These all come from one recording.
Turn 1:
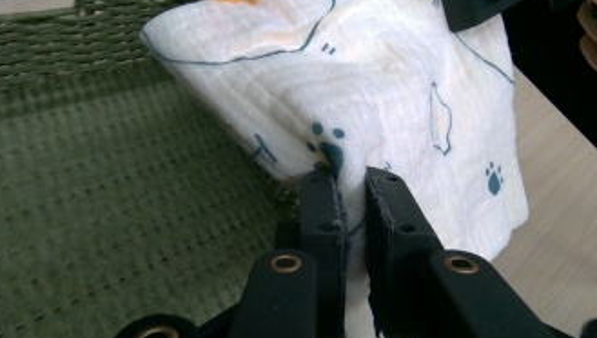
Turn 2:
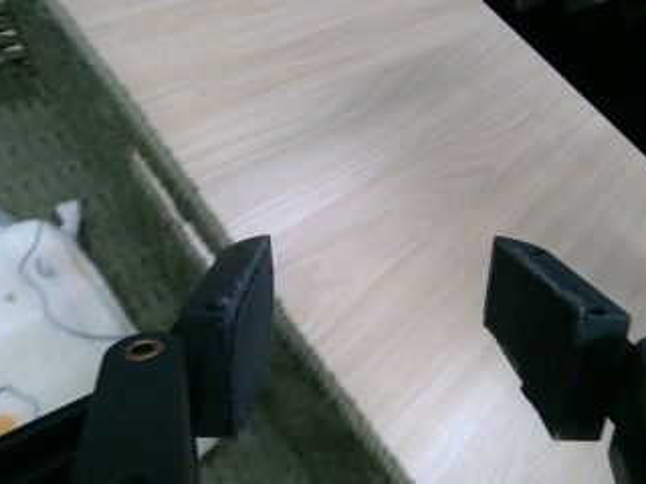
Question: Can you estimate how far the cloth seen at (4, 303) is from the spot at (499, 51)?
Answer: Around 520 mm, point to point.

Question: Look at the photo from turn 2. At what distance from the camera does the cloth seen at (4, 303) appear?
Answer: Roughly 215 mm.

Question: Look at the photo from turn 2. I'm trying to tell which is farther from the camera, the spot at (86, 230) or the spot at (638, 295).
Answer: Looks like the spot at (638, 295).

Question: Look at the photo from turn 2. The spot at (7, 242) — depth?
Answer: That's 218 mm.

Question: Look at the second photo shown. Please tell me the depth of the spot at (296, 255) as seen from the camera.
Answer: I'd say 301 mm.

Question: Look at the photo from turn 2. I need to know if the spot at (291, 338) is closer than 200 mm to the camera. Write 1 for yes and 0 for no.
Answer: 1

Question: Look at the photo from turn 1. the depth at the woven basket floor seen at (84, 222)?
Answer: Roughly 298 mm.

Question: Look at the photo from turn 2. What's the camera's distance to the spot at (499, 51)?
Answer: Depth: 498 mm.

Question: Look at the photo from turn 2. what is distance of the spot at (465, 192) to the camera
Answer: Estimated at 376 mm.

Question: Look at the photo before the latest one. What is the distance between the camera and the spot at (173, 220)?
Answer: The spot at (173, 220) sits about 319 mm away.

